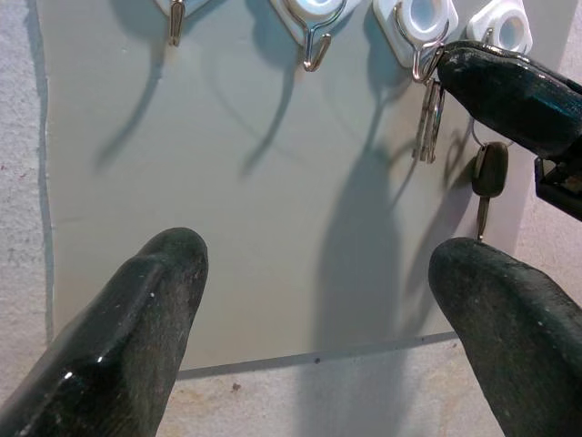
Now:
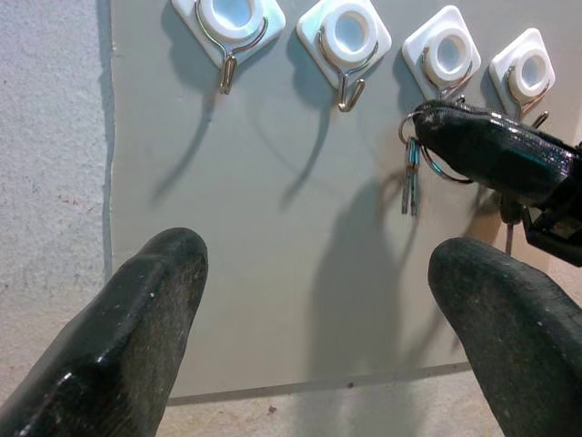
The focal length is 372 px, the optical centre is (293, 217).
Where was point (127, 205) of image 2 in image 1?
[67, 171]
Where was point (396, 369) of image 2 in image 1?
[364, 342]
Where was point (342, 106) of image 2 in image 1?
[307, 64]
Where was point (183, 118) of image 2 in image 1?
[127, 74]
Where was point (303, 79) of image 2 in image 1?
[264, 33]
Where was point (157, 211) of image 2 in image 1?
[102, 179]
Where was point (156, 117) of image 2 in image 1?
[96, 72]
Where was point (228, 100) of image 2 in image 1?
[179, 54]
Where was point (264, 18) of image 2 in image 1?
out of view
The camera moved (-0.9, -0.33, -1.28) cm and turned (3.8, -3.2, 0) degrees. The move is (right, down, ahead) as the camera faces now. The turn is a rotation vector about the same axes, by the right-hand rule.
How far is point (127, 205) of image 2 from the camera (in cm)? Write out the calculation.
Match in image 1: (67, 171)
Lens distortion: small
Without the rotation = (67, 171) rotated by (-3.8, 3.2, 0) degrees = (96, 197)
Shift in x = 96 − 127 = -31 px
Pixels from centre = 96 − 293 = -197 px
Depth = (focal length × move right − pixels from centre × move ahead) / shift = (372 × (-0.9) − (-197) × (-1.28)) / (-31) = (-334.8 − 252.16) / (-31) = -586.96 / (-31) = 18.9 cm
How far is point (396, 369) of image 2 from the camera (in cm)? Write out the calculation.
Match in image 1: (364, 342)
Lens distortion: small
Without the rotation = (364, 342) rotated by (-3.8, 3.2, 0) degrees = (388, 372)
Shift in x = 388 − 396 = -8 px, too small to triangulate
Estimated depth ≈ 25.5 cm
